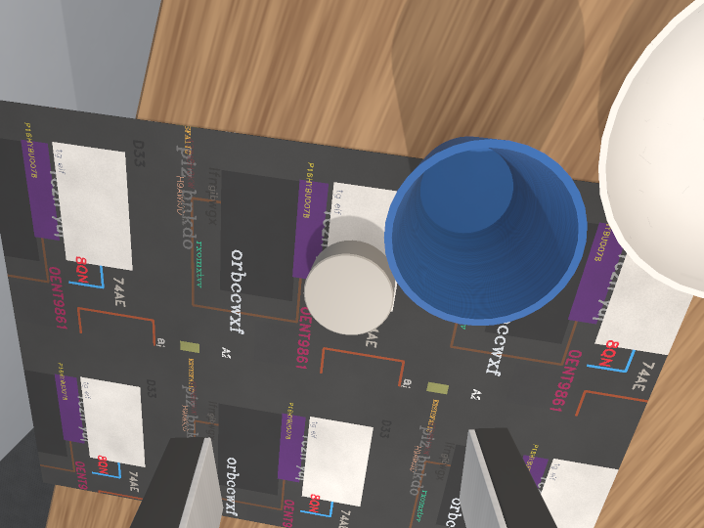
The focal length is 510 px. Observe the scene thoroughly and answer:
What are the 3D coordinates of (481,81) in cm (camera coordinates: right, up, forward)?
(6.1, 8.6, 24.3)

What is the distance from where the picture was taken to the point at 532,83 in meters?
0.24

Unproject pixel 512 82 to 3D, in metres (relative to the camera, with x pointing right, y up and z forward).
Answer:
(0.076, 0.085, 0.242)

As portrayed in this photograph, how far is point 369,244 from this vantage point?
0.914 feet

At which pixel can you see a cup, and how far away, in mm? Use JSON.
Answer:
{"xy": [485, 231], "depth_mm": 263}

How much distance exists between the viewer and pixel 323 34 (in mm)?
243

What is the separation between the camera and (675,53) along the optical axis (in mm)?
216

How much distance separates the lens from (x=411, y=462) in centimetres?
33.7

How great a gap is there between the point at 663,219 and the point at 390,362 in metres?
0.16

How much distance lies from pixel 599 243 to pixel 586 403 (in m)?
0.10

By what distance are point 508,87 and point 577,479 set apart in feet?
0.81

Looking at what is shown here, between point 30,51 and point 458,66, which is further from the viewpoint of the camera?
point 30,51

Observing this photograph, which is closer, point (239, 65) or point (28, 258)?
point (239, 65)

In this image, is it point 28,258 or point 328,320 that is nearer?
point 328,320

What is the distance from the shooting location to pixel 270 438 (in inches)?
13.50

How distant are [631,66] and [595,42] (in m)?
0.02

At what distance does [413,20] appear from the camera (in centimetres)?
23.6

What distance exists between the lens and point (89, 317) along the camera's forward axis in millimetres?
322

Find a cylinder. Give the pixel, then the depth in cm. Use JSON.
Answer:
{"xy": [350, 287], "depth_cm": 26.8}
